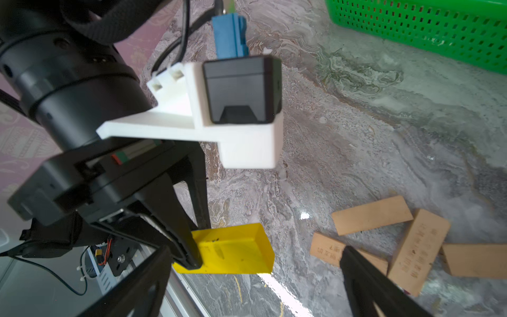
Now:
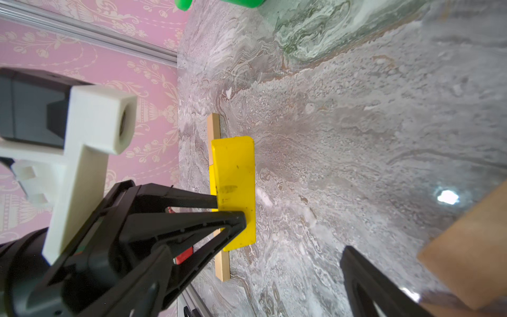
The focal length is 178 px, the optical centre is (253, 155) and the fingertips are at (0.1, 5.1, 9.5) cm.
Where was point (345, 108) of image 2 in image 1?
[341, 136]
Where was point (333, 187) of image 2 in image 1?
[308, 168]
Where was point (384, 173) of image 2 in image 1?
[337, 176]
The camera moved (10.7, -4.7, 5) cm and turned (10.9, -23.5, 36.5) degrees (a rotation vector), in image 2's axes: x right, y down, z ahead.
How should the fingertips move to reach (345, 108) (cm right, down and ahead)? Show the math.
In image 1: (341, 136)
Lens distortion: small
Without the rotation = (341, 136) rotated by (-10.9, 23.5, -36.5) degrees = (419, 78)
Parallax in x = 419 - 345 = 74 px
Pixels from centre = 419 - 253 = 166 px
Depth = (focal length × move right - pixels from centre × move ahead) / parallax = (178 × 10.7 - 166 × 5) / 74 = (1904.6 - 830) / 74 = 1074.6 / 74 = 14.5 cm
Right of the camera ≈ 7.5 cm
Down from the camera ≈ -3.5 cm
From the fingertips = (right, down, depth) - fingertips = (7.5, -3.5, 14.5) - (0.1, 5.1, 9.5) = (7.4, -8.6, 5.0) cm
Would closing now pinch that exact spot? no
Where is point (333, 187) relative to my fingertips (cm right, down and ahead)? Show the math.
In image 1: (308, 168)
Lens distortion: small
Without the rotation = (308, 168) rotated by (-10.9, 23.5, -36.5) degrees = (410, 136)
Parallax in x = 410 - 333 = 77 px
Pixels from centre = 410 - 253 = 157 px
Depth = (focal length × move right - pixels from centre × move ahead) / parallax = (178 × 10.7 - 157 × 5) / 77 = (1904.6 - 785) / 77 = 1119.6 / 77 = 14.5 cm
Right of the camera ≈ 6.6 cm
Down from the camera ≈ 2.4 cm
From the fingertips = (right, down, depth) - fingertips = (6.6, 2.4, 14.5) - (0.1, 5.1, 9.5) = (6.5, -2.7, 5.0) cm
Would closing now pinch that exact spot? no
